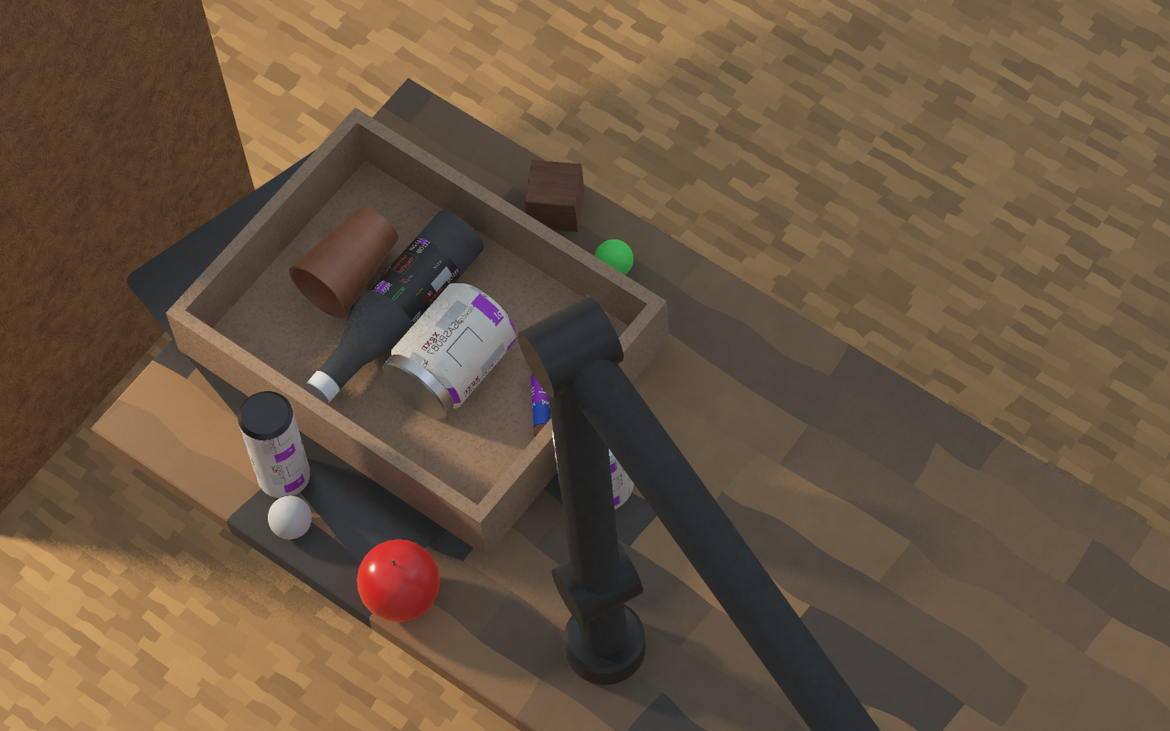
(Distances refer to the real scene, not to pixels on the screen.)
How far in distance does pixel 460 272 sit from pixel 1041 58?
116.3 cm

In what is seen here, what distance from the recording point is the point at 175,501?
12.367 feet

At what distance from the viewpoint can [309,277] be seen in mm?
3166

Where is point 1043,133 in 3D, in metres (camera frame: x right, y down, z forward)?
(0.584, -0.295, 3.953)

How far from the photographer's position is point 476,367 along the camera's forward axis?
3.06m

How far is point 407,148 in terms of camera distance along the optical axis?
3.17 meters

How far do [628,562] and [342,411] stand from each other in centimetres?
43.0

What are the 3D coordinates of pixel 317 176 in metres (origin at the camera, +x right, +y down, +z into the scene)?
(-0.274, -0.194, 3.181)

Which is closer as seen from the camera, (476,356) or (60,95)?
(476,356)

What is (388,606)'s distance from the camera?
2947 mm

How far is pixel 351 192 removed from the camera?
3235 mm

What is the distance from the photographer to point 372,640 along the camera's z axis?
3664mm

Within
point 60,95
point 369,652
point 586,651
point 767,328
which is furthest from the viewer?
point 369,652

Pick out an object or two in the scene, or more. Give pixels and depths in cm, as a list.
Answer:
- cup (345,261): 311.7 cm

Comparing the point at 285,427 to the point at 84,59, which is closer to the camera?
the point at 285,427

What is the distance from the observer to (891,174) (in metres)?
3.94

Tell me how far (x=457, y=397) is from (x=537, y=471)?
113 millimetres

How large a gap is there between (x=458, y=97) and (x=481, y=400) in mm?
1003
